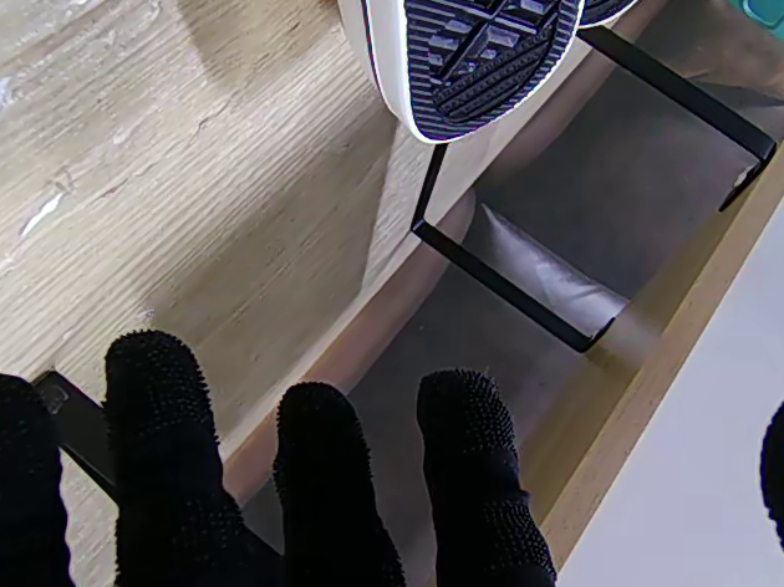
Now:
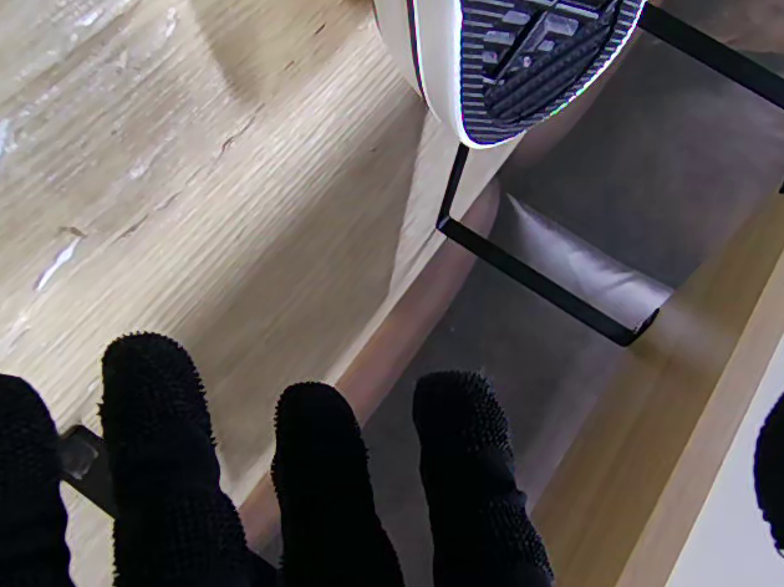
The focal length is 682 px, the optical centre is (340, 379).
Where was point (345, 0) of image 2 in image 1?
[318, 4]
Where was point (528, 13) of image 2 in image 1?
[469, 23]
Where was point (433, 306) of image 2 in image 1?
[404, 305]
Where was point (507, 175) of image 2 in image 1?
[482, 187]
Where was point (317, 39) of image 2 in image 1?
[291, 36]
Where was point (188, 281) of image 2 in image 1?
[162, 248]
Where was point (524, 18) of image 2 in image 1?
[466, 27]
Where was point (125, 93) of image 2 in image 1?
[111, 67]
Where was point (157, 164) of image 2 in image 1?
[137, 134]
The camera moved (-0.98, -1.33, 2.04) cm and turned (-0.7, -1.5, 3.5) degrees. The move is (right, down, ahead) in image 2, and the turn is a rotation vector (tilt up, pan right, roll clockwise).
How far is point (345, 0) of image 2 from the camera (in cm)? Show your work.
In image 1: (318, 4)
Lens distortion: small
With the camera's turn undone = (318, 4) rotated by (0.7, 1.5, -3.5) degrees = (313, -5)
Parallax in x = 313 - 345 = -32 px
Pixels from centre = 313 - 340 = -27 px
Depth = (focal length × move right - pixels from centre × move ahead) / parallax = (682 × (-0.98) - (-27) × 2.04) / (-32) = (-668.36 - (-55.08)) / (-32) = -613.28 / (-32) = 19.2 cm
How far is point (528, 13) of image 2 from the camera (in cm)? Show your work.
In image 1: (469, 23)
Lens distortion: small
With the camera's turn undone = (469, 23) rotated by (0.7, 1.5, -3.5) degrees = (466, 3)
Parallax in x = 466 - 528 = -62 px
Pixels from centre = 466 - 340 = 126 px
Depth = (focal length × move right - pixels from centre × move ahead) / parallax = (682 × (-0.98) - 126 × 2.04) / (-62) = (-668.36 - 257.04) / (-62) = -925.4 / (-62) = 14.9 cm
